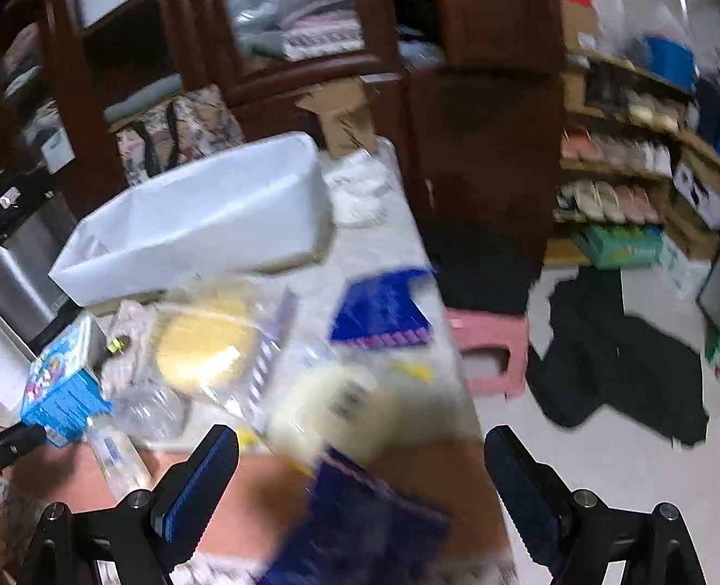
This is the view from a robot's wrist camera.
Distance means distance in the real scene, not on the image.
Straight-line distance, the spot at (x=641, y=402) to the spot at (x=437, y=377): 85.5 centimetres.
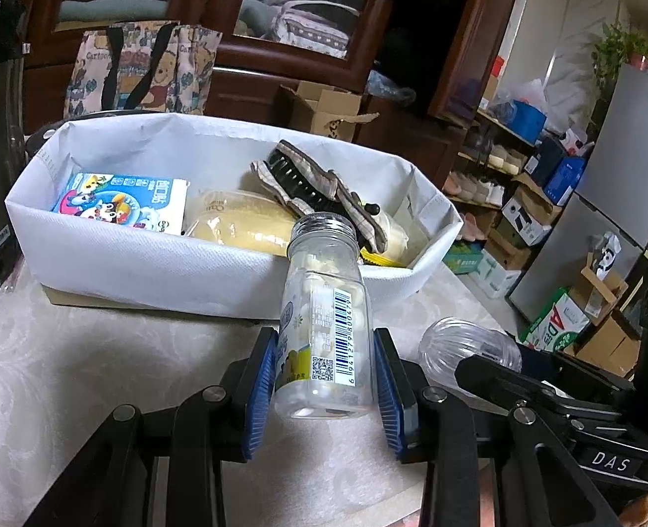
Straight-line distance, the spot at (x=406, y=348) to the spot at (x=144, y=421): 21.2 centimetres.
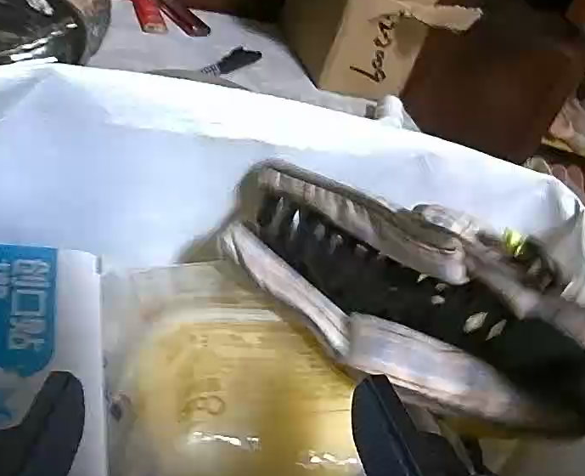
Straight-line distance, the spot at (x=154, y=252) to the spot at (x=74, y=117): 6.6 centimetres.
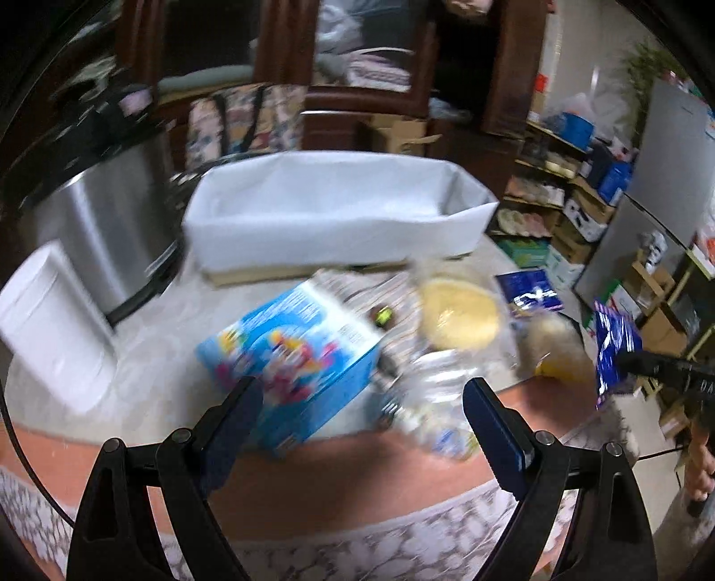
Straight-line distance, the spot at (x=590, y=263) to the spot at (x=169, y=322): 174.9 centimetres.
